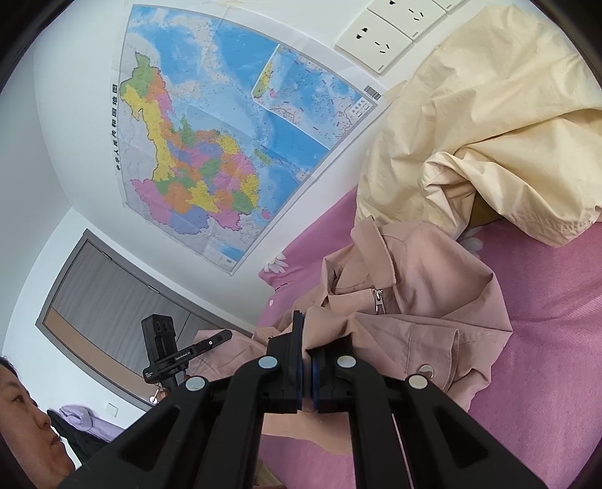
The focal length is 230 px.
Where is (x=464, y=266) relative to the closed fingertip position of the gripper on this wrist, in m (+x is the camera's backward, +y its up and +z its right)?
(-0.026, 0.029, 0.131)

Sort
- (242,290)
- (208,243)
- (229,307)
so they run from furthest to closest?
(229,307)
(242,290)
(208,243)

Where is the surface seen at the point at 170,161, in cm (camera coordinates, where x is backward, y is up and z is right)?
(-53.0, 26.7, -36.8)

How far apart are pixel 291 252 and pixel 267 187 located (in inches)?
8.97

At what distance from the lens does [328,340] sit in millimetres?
95

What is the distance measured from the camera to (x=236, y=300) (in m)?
1.298

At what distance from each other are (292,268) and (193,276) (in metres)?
0.770

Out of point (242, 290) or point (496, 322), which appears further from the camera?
point (242, 290)

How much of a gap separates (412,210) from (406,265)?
0.297ft

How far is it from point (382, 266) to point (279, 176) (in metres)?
0.334

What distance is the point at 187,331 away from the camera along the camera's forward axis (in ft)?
4.754

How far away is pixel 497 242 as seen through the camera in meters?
0.175

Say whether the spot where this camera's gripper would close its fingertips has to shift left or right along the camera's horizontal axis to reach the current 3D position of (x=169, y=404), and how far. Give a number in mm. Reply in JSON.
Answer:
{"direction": "left", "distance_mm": 43}

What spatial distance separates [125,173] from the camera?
0.622 meters

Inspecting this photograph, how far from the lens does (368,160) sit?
0.304 meters

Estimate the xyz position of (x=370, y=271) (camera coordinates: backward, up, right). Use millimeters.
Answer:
(-290, -17, 88)

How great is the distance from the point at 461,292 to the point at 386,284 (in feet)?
0.296

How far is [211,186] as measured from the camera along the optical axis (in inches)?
22.55

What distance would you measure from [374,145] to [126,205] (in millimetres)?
1059

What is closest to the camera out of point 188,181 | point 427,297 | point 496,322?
point 496,322

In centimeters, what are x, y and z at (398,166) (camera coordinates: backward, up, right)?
(-24.3, 10.9, 11.4)

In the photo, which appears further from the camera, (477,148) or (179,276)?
(179,276)

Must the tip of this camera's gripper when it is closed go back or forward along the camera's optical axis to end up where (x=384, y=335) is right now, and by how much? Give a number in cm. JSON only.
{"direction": "forward", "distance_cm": 8.7}

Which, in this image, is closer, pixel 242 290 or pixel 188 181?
pixel 188 181

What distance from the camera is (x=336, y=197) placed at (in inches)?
19.31

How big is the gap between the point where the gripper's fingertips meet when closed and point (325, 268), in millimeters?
296

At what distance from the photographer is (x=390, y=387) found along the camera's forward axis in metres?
0.071
